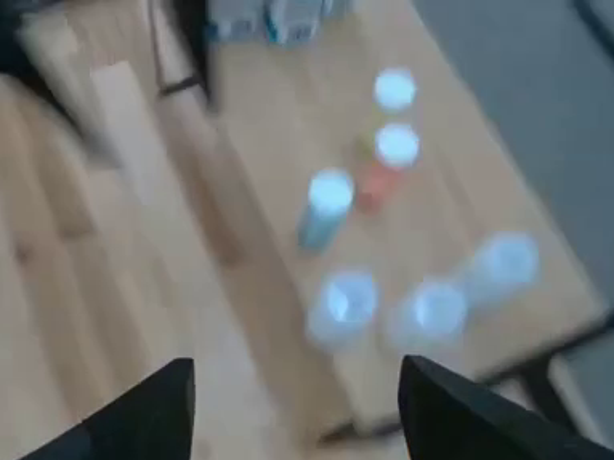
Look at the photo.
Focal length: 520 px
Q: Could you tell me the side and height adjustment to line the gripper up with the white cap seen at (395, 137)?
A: right 7.9 cm and up 3.2 cm
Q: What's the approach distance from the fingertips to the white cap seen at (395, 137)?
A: 24.1 cm
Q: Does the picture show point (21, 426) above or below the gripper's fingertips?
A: below
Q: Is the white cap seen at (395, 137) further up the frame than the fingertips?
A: yes
